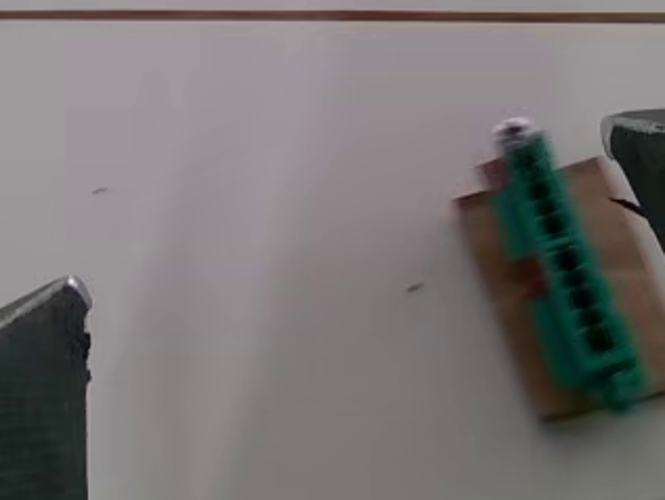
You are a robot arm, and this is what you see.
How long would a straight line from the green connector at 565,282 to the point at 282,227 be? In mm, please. ~55mm
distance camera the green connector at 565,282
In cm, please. ~12.7cm
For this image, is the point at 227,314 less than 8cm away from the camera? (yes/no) no
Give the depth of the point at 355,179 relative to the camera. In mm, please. ~159mm
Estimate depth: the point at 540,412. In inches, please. ~5.0in
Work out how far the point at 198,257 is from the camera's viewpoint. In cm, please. ~15.7cm
